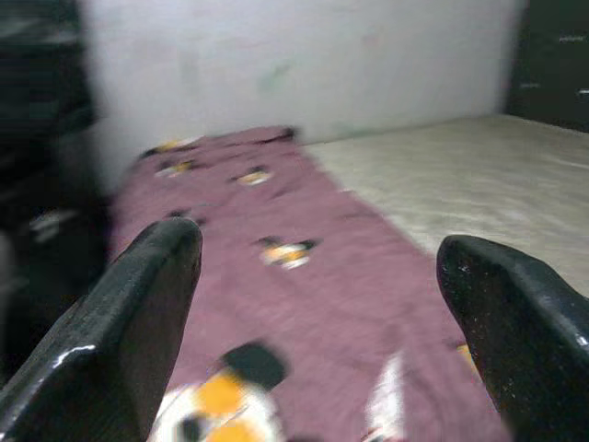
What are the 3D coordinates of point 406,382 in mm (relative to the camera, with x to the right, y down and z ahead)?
(130, 192, 445)

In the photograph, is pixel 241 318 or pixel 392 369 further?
pixel 241 318

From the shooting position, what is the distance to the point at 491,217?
0.89 meters

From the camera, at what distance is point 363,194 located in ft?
3.47

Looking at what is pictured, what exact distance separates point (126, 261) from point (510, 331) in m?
0.07

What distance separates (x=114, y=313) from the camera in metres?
0.06

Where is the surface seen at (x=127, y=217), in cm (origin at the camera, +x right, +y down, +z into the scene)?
(-44.1, -0.7, 98.3)

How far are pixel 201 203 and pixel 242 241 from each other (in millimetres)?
234

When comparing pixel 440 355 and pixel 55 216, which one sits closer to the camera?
pixel 440 355

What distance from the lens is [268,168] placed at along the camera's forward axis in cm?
118.8

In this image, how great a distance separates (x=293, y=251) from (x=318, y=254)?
0.178 ft

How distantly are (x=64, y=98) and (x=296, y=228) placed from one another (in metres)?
0.65

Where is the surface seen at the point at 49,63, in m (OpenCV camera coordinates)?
(-0.587, -0.372, 0.893)

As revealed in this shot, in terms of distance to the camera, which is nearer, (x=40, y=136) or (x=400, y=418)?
(x=400, y=418)

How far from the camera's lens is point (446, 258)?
0.10 meters

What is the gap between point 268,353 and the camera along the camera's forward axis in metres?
0.54

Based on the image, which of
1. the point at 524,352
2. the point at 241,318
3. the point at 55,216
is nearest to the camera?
the point at 524,352

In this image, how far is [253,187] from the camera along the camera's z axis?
107.4 centimetres

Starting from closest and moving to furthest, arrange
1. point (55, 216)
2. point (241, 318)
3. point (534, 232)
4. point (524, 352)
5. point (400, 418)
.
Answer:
point (524, 352) → point (400, 418) → point (241, 318) → point (534, 232) → point (55, 216)

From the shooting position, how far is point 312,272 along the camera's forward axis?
0.71 meters

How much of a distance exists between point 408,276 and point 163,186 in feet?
2.48

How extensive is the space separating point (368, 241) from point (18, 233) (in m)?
0.89

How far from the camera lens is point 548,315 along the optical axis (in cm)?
6.2
